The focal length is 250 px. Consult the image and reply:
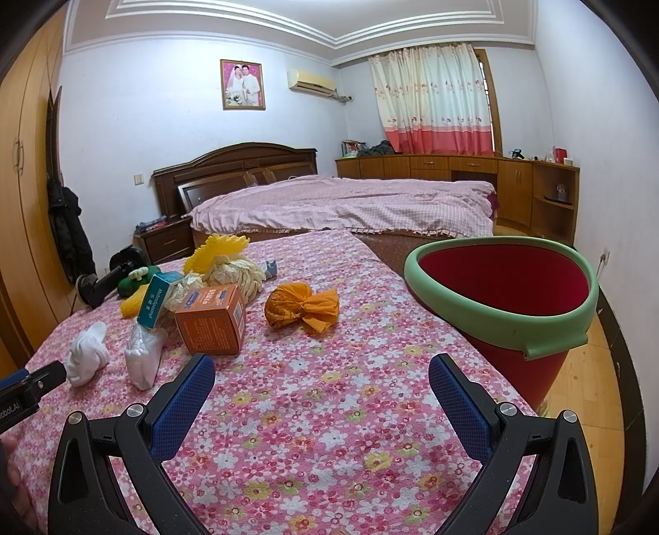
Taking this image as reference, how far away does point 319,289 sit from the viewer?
27.9 cm

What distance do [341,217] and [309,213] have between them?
0.19 m

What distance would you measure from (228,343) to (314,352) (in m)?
0.07

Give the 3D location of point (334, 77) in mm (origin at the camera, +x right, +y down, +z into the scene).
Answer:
(168, -3210, 3055)

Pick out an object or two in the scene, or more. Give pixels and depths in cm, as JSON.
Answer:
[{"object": "bed", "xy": [341, 206], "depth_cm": 106.9}, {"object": "orange box", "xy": [212, 319], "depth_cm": 18.0}, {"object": "white plastic packet", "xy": [144, 356], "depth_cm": 15.5}, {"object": "teal-and-white medicine box", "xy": [155, 301], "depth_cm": 19.5}, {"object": "orange crumpled wrapper", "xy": [301, 306], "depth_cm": 22.5}]

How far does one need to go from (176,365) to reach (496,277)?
0.43 meters

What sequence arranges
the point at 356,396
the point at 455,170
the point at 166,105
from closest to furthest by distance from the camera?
the point at 356,396 < the point at 166,105 < the point at 455,170

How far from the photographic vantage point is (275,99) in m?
2.45

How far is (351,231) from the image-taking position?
3.065ft

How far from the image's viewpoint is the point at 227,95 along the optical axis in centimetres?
199.0

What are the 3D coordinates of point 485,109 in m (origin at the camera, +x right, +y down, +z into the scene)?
(2.027, -2.157, 2.154)

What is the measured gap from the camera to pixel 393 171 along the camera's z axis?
3.04m

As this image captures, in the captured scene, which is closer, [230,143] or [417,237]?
[417,237]

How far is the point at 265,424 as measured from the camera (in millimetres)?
130

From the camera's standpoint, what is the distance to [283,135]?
2.68 metres

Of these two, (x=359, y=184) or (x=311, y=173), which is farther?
(x=311, y=173)

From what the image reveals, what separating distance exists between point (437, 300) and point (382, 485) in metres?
0.16

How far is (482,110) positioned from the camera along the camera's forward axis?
7.192ft
